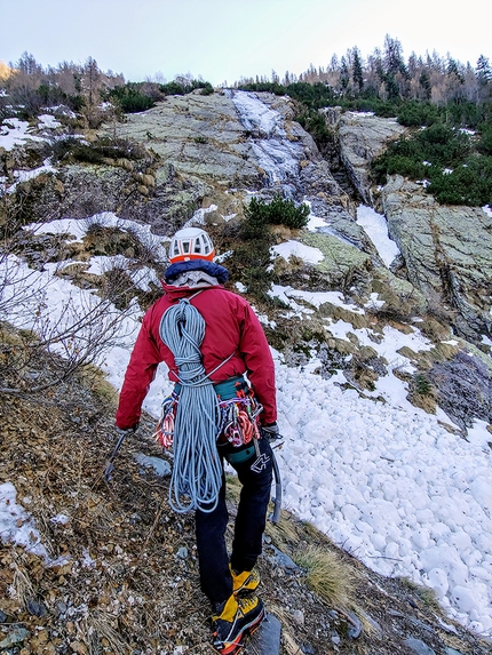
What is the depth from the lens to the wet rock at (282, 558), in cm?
295.1
